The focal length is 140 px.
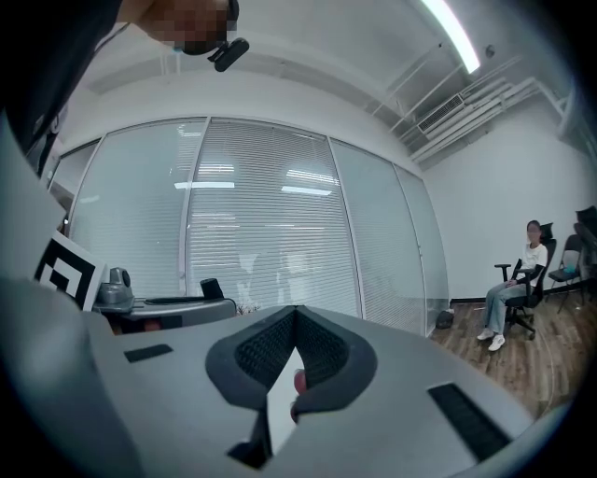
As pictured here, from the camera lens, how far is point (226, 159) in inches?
33.41

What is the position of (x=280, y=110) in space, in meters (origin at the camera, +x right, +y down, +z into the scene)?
(-0.188, -1.279, 1.140)

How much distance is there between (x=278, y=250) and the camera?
0.831 m

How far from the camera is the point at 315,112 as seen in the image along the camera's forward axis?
131.9 centimetres

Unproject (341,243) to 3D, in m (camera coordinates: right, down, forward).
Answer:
(0.312, 0.046, 0.996)

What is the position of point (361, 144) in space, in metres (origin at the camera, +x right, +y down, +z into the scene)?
(0.755, -1.119, 1.442)

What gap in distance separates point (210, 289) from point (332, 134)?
1.675m

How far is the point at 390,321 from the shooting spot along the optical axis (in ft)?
3.257

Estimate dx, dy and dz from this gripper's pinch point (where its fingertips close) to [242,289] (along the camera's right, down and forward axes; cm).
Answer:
(-30.1, 23.4, 60.2)

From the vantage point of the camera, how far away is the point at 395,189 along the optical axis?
1459mm

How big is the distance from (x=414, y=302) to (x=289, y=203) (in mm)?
1596

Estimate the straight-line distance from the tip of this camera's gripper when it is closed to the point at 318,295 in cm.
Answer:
81.7

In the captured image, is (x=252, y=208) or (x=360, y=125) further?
(x=360, y=125)

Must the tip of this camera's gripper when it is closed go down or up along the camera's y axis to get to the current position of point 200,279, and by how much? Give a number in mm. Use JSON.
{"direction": "down", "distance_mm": 174}

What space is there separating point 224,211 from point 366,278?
1085 millimetres

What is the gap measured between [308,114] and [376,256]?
5.303 feet

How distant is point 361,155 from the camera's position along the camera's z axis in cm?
138.0

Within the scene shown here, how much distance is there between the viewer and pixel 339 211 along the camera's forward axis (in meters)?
1.054

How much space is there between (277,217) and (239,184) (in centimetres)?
33.2

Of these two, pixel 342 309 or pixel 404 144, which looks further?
pixel 404 144

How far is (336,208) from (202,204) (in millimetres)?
916

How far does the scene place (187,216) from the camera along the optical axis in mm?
687

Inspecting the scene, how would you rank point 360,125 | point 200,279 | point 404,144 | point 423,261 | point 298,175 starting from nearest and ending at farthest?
point 200,279
point 298,175
point 423,261
point 360,125
point 404,144

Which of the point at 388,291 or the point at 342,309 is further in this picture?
the point at 388,291

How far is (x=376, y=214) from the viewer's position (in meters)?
1.208

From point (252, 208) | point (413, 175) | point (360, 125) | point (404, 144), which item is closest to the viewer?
point (252, 208)

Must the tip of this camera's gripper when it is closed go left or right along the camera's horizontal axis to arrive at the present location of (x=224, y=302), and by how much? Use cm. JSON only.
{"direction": "left", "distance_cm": 7.3}
